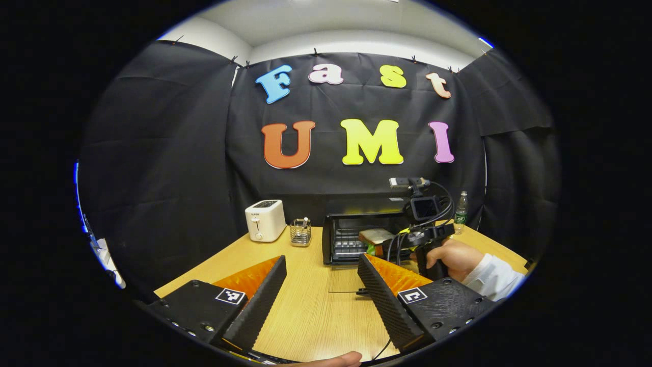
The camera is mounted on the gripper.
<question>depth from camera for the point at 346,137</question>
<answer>Roughly 83.8 cm.</answer>
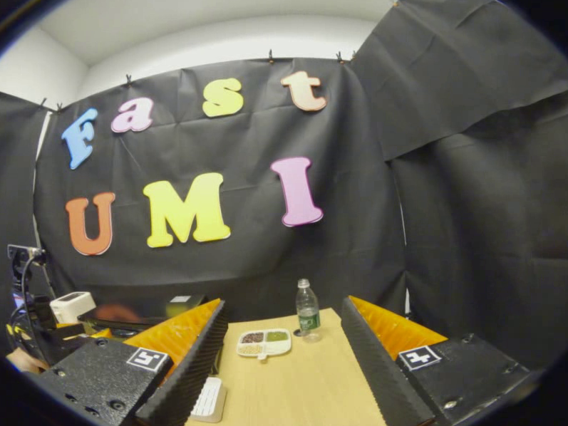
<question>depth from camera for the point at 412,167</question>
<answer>Roughly 79.3 cm.</answer>
